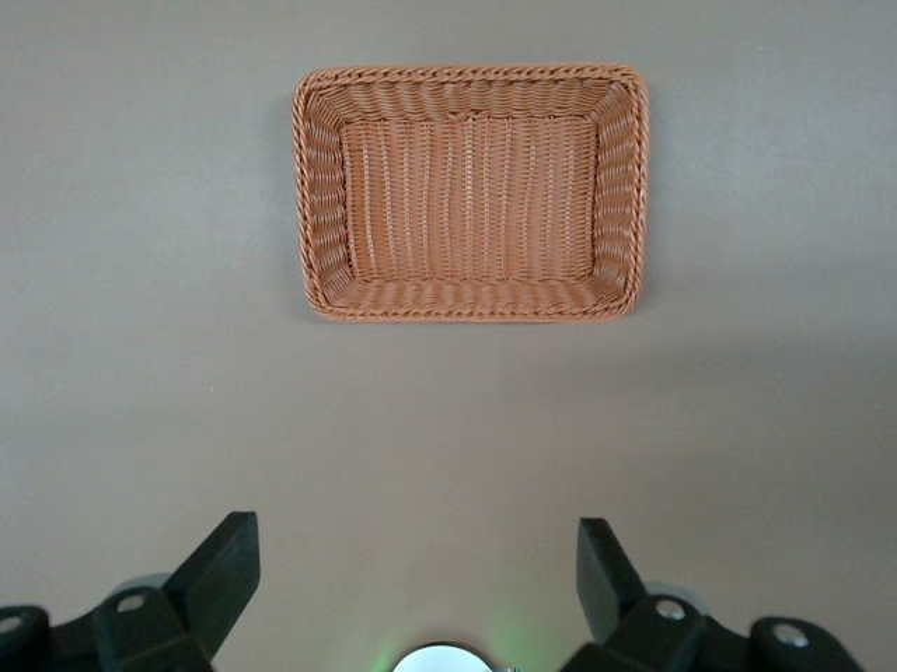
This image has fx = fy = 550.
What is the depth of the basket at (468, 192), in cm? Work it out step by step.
Actual size ≈ 34.0 cm
Edge pixels: (297, 192), (645, 192)
Apparent size = 645 − 297 = 348 px
Depth = focal length × actual size ÷ apparent size = 550 × 34.0 ÷ 348 = 53.7 cm
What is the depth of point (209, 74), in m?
0.579
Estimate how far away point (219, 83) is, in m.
0.580
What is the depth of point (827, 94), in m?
0.561
